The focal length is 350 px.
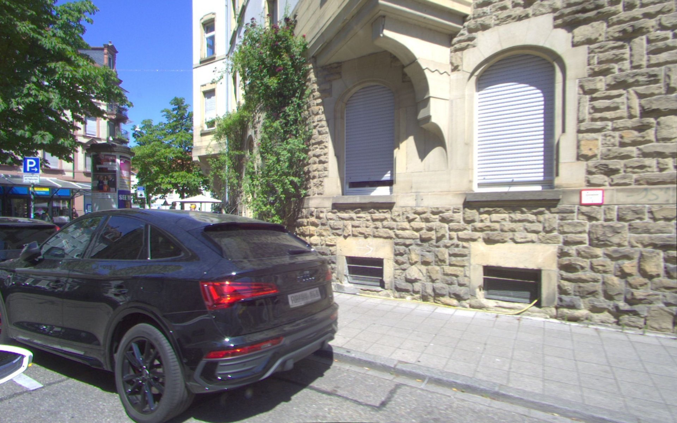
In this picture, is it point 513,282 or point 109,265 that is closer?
point 109,265

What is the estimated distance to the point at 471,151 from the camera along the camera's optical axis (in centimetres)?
550

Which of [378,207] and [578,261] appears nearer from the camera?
[578,261]

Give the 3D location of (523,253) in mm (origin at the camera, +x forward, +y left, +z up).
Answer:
(5076, -2711, -507)

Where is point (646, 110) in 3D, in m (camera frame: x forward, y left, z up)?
(4.40, -3.90, 1.31)

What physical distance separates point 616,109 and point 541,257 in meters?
2.10

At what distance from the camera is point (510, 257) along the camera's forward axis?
5.17 m

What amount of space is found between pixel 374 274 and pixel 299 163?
269 centimetres

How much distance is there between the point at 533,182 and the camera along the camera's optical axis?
529cm

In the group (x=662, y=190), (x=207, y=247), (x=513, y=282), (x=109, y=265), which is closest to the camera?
(x=207, y=247)

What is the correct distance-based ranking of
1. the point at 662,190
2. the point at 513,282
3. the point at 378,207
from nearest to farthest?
the point at 662,190 → the point at 513,282 → the point at 378,207

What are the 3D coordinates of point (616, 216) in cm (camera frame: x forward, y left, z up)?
(453, -363, 1)

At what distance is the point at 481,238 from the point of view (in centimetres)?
539

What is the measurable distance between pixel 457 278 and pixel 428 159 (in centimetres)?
194

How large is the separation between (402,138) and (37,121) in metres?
10.6

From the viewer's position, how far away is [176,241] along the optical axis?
2747mm

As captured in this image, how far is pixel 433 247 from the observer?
5741 millimetres

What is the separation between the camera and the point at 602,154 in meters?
4.65

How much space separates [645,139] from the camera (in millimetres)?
4399

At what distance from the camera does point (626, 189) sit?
14.7ft

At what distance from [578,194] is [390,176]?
290cm

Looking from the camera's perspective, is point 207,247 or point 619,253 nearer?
point 207,247

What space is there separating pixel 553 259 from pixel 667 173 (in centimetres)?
163
